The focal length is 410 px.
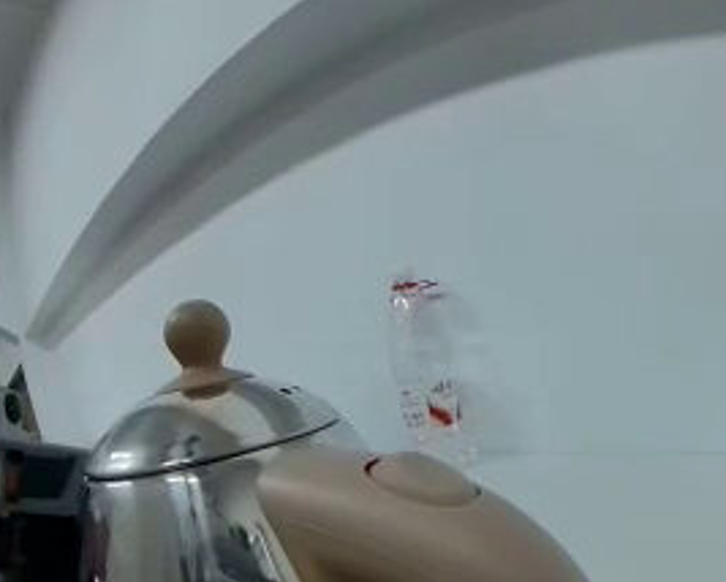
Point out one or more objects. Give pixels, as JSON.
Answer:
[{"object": "kettle", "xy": [183, 509]}]

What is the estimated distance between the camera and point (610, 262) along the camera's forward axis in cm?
45.6

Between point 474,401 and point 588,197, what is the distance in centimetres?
34.2

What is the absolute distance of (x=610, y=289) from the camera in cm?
45.6

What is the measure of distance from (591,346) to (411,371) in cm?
27.0

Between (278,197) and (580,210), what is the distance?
1.929 ft

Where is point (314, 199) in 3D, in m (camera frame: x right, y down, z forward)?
(-0.090, -0.163, 0.814)

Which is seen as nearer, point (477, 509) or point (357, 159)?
point (477, 509)

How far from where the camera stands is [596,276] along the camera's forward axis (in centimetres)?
46.9

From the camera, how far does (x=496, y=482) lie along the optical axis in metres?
0.491

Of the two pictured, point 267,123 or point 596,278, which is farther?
point 267,123

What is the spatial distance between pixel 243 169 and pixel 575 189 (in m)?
0.705

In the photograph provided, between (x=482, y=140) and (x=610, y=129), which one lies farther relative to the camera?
(x=482, y=140)

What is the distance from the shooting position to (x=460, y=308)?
2.013 ft

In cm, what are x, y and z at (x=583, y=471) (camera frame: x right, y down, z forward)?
(27.2, 22.7, 43.9)

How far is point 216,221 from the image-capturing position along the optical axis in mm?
1056

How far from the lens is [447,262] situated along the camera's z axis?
625mm

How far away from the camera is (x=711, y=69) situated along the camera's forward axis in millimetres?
365
